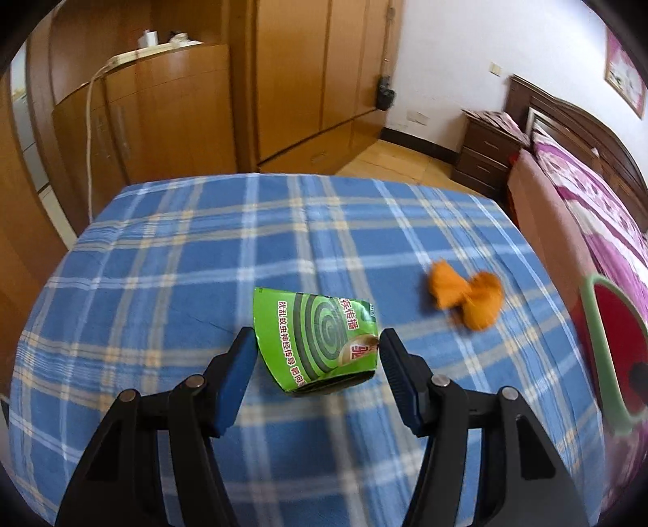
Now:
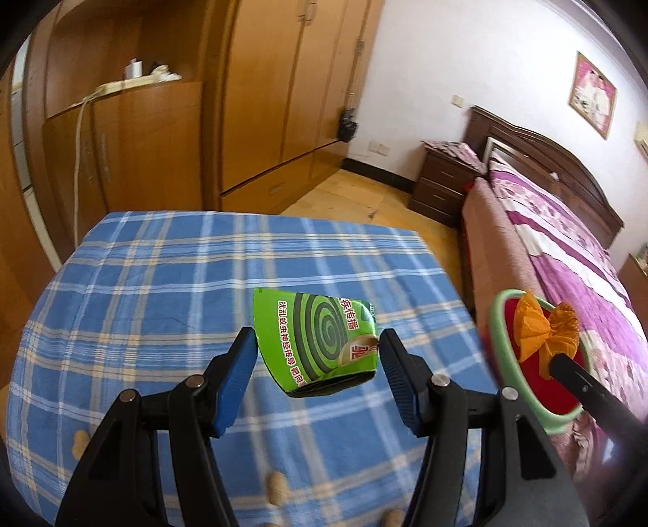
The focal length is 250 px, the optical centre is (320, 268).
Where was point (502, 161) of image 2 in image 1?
[545, 134]
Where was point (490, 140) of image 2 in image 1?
[531, 111]
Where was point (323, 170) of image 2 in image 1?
[363, 139]
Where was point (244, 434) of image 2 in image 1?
[334, 496]
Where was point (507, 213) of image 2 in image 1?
[556, 188]
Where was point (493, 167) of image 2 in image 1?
[536, 139]
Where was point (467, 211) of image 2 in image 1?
[512, 184]
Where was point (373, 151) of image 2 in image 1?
[412, 120]
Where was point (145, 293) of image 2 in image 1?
[168, 285]
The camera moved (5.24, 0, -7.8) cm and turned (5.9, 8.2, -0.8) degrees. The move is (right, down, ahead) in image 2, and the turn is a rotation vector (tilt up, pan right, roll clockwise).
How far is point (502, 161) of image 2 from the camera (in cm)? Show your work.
Same point in image 1: (545, 134)
Lens distortion: too large to triangulate
Depth ≈ 138.4 cm
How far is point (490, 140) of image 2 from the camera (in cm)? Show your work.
Same point in image 1: (531, 111)
Lens distortion: too large to triangulate
Depth ≈ 141.5 cm
